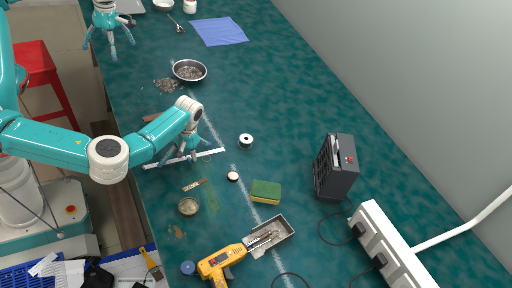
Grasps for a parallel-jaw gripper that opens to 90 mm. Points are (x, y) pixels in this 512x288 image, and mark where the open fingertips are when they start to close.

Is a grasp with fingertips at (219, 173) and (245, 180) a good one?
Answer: Yes

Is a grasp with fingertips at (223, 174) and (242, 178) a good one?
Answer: Yes

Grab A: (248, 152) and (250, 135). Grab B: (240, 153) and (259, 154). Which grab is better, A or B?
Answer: A

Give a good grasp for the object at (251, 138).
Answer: [[235, 140], [255, 145]]

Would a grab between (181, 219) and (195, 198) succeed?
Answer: Yes

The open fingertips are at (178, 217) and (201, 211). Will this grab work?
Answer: Yes

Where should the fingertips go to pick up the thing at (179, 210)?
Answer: [[174, 207], [202, 209]]

